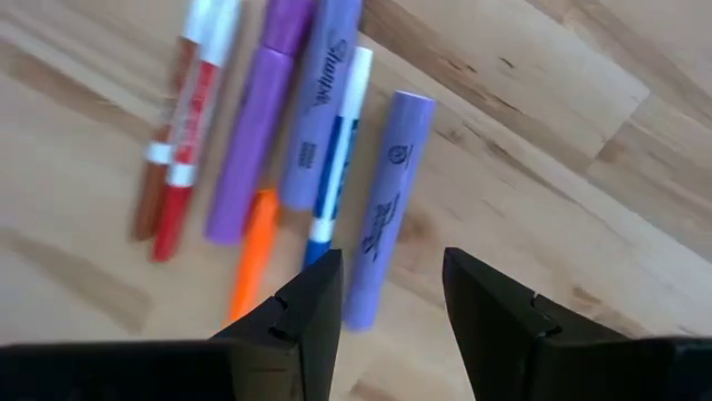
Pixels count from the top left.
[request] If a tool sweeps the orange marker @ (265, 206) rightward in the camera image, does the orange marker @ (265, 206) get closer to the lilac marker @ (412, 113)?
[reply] yes
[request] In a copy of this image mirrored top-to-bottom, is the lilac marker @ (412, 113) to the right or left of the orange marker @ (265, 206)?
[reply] right
